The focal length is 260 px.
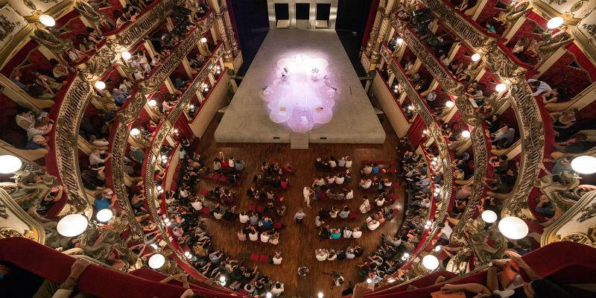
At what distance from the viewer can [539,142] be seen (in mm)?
6586

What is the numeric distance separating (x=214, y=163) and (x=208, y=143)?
80.2 inches

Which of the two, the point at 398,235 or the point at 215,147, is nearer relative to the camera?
the point at 398,235

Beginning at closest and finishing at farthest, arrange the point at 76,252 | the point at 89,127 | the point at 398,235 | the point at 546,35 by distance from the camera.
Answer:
the point at 76,252
the point at 546,35
the point at 89,127
the point at 398,235

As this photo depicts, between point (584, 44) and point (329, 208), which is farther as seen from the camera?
point (329, 208)

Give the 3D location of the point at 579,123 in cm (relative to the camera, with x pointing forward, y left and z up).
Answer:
(659, -727, 66)

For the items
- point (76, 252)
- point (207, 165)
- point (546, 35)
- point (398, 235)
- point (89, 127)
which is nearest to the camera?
point (76, 252)

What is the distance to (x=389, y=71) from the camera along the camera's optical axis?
1588cm

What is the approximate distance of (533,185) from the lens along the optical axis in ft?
20.6

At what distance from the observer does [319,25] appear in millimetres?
20688

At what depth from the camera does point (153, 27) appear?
34.9 ft

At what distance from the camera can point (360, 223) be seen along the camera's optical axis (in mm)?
12102

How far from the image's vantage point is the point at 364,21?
19.0m

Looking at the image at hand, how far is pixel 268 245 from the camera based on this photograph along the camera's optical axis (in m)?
11.4

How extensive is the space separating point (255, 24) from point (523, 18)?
53.8 feet

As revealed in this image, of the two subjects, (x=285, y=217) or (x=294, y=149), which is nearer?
(x=285, y=217)

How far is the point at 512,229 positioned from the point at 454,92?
769cm

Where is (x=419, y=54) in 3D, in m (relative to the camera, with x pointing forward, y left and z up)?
(12.59, -5.97, 4.69)

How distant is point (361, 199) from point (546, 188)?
7.78 metres

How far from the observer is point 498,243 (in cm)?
494

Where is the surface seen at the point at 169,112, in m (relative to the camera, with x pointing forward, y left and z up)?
(12.22, 6.16, 1.77)

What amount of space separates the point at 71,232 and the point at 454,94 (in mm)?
12551

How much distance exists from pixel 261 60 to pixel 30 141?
45.3ft
